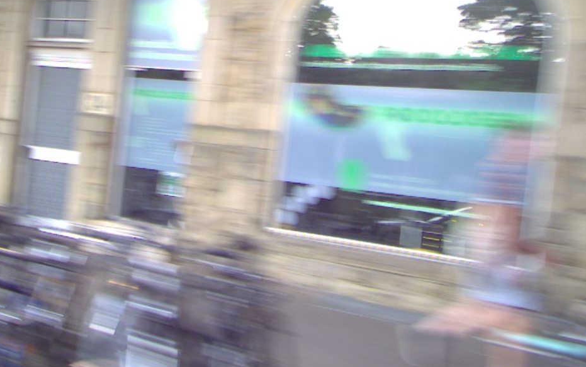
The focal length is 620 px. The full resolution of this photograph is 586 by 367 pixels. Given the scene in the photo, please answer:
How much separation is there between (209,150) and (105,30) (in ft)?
7.08

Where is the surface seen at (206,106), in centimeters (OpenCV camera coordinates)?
(-108, -92, 764)

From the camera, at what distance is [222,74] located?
7547 millimetres

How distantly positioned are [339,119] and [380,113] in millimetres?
448

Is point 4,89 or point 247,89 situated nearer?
point 247,89

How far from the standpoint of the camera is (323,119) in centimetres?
717

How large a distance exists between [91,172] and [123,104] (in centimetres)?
98

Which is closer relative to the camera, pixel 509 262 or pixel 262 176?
pixel 509 262

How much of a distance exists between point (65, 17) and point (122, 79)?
2165 millimetres

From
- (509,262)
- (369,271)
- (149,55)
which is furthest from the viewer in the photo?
(149,55)

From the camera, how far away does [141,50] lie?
317 inches

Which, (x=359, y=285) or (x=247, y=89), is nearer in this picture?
(x=359, y=285)

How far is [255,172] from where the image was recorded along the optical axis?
7350 mm

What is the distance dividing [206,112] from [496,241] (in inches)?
165

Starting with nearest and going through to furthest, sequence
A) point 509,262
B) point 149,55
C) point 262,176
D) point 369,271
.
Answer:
point 509,262 < point 369,271 < point 262,176 < point 149,55

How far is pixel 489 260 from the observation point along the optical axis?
14.5 ft

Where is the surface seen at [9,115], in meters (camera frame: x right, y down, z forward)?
(-3.98, -0.92, 8.34)

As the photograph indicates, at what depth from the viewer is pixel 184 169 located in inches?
306

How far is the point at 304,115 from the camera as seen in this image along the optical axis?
7.24m

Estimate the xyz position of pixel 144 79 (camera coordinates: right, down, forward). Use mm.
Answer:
(-2242, -1507, 9157)

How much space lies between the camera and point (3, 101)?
837cm

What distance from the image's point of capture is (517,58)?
6.52m

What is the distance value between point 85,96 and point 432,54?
441 centimetres
